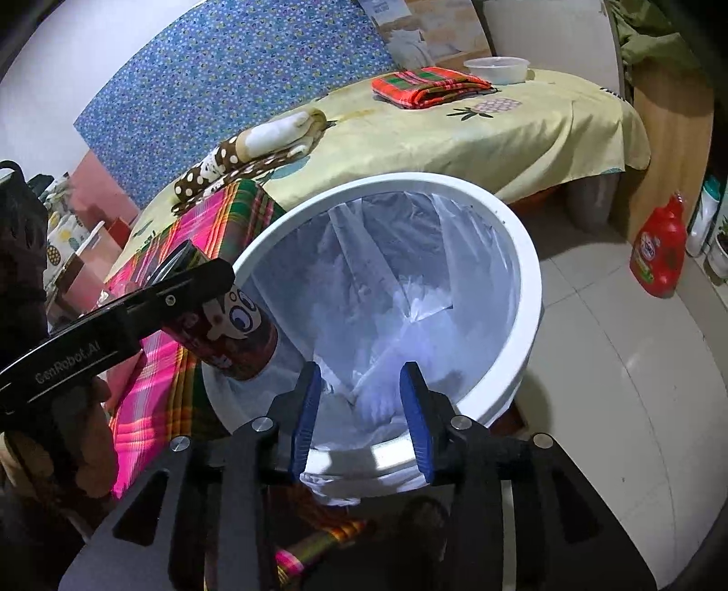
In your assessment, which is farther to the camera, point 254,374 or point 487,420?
point 254,374

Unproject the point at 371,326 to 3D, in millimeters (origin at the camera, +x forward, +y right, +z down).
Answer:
(322, 18, 28)

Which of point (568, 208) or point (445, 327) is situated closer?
point (445, 327)

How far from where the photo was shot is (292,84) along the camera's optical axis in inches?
39.56

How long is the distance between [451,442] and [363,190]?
0.230 metres

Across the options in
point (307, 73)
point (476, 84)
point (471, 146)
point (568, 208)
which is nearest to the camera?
point (471, 146)

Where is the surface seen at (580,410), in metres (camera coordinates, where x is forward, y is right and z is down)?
(0.432, 0.493, 0.238)

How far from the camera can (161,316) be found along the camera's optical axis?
0.098 metres

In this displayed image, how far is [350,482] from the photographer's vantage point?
0.104 metres

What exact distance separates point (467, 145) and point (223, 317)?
48.9 centimetres

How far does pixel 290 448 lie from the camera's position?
70mm

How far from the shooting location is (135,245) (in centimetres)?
84.7

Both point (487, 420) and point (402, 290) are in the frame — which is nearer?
point (487, 420)

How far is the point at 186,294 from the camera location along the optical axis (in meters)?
0.109

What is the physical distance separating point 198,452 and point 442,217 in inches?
8.97

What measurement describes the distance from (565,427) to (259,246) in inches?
25.69

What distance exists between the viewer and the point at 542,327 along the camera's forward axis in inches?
22.99

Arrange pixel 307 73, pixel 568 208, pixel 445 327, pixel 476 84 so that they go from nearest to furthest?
pixel 445 327, pixel 476 84, pixel 568 208, pixel 307 73

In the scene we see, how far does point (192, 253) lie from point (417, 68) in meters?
1.217

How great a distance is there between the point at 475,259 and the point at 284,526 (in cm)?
27.1

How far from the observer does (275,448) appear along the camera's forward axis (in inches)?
2.77

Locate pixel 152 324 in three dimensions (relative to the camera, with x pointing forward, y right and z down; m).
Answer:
(0.092, -0.082, 0.009)

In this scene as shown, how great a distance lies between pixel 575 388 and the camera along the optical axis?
46.6 centimetres
